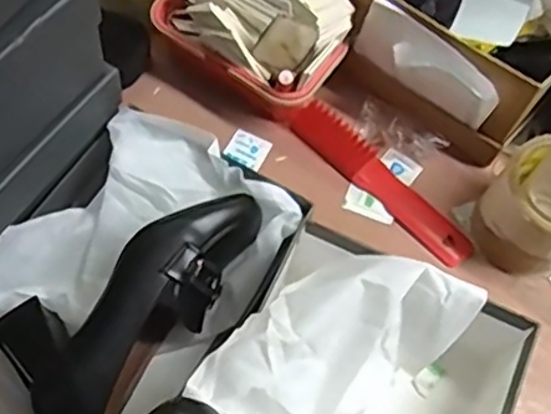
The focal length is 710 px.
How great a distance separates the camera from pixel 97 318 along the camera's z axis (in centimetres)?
49.1

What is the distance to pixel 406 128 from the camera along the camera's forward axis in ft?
2.095

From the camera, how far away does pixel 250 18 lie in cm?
61.3

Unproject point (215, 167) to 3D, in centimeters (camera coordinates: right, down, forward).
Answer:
(-4.9, -3.2, 58.0)

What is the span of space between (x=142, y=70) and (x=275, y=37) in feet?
0.479

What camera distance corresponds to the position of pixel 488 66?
0.574 meters

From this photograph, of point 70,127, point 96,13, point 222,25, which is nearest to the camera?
point 96,13

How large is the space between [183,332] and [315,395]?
14.2 cm

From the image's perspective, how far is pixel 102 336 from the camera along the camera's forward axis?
19.24 inches

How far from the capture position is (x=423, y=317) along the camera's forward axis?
0.459 metres

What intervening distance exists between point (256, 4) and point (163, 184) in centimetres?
17.4

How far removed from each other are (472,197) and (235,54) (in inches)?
9.36

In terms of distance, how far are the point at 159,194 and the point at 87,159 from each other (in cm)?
7.4

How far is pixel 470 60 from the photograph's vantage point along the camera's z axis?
1.907ft

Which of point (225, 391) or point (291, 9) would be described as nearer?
point (225, 391)

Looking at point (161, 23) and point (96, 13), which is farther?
point (161, 23)

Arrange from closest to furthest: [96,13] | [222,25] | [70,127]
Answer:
[96,13], [70,127], [222,25]

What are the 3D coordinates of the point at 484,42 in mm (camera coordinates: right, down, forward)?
(162, -127, 574)

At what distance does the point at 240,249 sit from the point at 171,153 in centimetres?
9.7

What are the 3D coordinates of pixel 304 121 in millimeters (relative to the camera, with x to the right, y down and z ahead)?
(25, -77, 647)

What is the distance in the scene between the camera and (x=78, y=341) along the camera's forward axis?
19.17 inches

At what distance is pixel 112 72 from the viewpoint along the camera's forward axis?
550 millimetres

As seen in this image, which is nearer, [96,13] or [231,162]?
[96,13]
